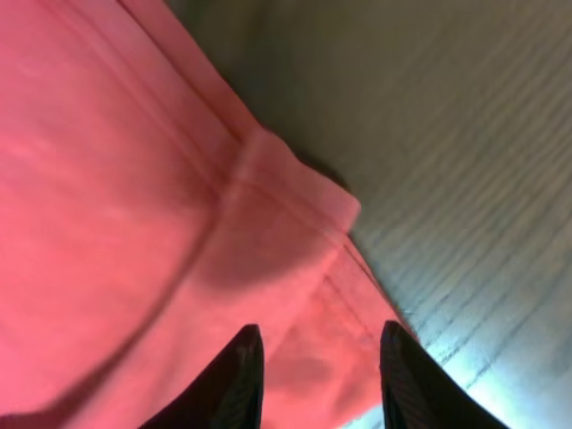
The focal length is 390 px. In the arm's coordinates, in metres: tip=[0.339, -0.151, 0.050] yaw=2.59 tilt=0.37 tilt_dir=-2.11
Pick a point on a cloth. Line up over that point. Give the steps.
Cloth: at (144, 228)
Where the gripper would land: (320, 291)
Error right in the image ≈ -0.070 m
Error up in the image ≈ 0.024 m
Image right, in the arm's axes = (cos(yaw), sin(yaw)) = (cos(2.59), sin(2.59)) = (-0.852, 0.524)
Image up, in the arm's axes = (-sin(yaw), cos(yaw)) = (-0.524, -0.852)
Move = error right × image right + error up × image up = -0.070 × (-0.852, 0.524) + 0.024 × (-0.524, -0.852) = (0.047, -0.057) m
Goal = tip + move = (0.339, -0.151) + (0.047, -0.057) = (0.386, -0.208) m
Distance to move = √(0.047² + (-0.057)²) = 0.074 m
Lined up already (within 0.02 m)? 0.074 ≥ 0.02, so no
